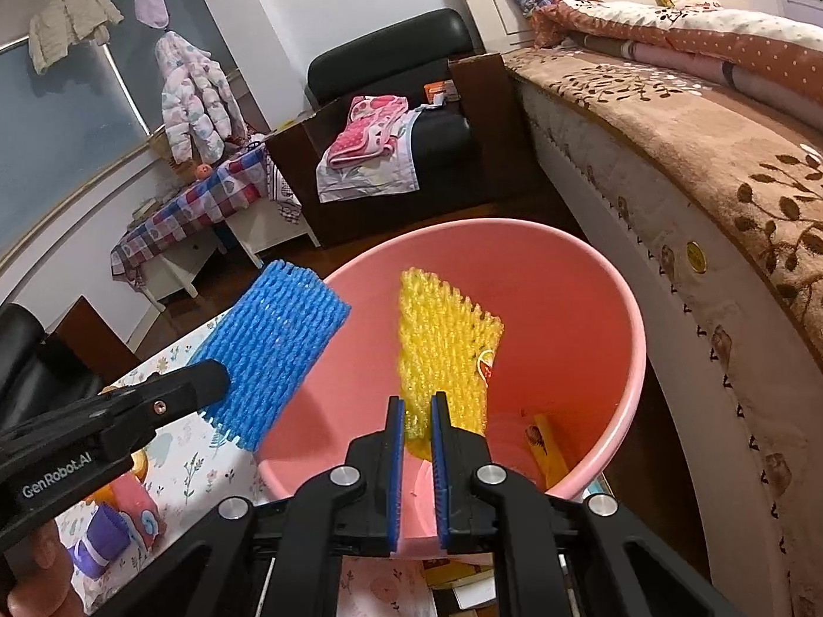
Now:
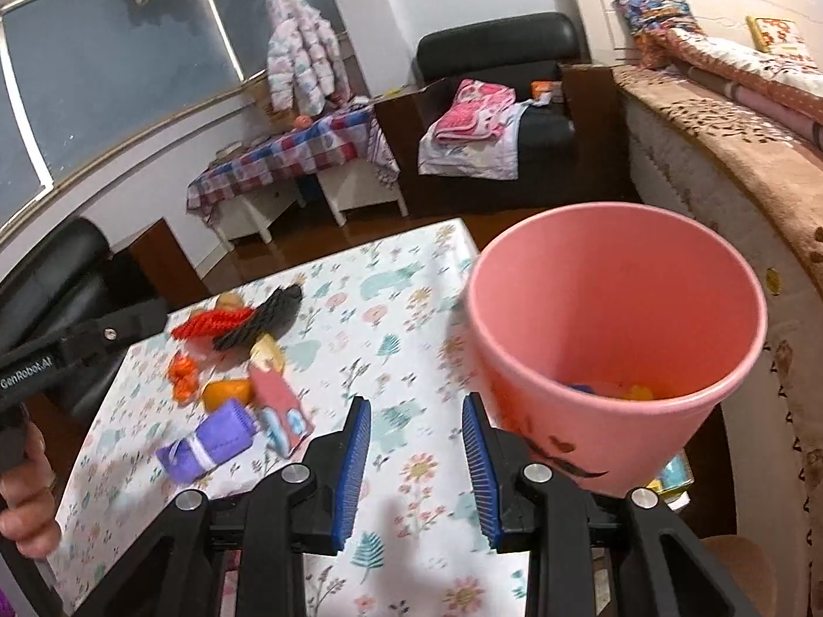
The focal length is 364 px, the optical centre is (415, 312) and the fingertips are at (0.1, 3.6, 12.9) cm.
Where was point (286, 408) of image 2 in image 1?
[139, 510]
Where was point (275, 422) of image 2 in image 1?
[131, 525]
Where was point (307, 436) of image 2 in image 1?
[160, 535]
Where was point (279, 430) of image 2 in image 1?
[135, 532]
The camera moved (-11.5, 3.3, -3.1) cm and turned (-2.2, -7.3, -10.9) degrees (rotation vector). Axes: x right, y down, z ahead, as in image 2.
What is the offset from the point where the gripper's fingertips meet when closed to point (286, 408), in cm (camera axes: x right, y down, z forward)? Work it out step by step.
In image 1: (139, 510)
Lens distortion: too large to triangulate
Depth: about 24.9 cm
Right of the camera: about -9.5 cm
Down from the camera: about 7.1 cm
Offset = (right, down, depth) - fingertips = (-9.5, 7.1, 24.9) - (0.1, 3.6, 12.9) = (-9.6, 3.5, 12.0) cm
Would closing now pinch that exact spot? no
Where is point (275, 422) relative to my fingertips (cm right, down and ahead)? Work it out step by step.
In image 1: (131, 525)
Lens distortion: too large to triangulate
Depth: about 23.6 cm
Right of the camera: about -9.9 cm
Down from the camera: about 7.8 cm
Offset = (right, down, depth) - fingertips = (-9.9, 7.8, 23.6) - (0.1, 3.6, 12.9) = (-10.0, 4.2, 10.7) cm
Would closing now pinch that exact spot? no
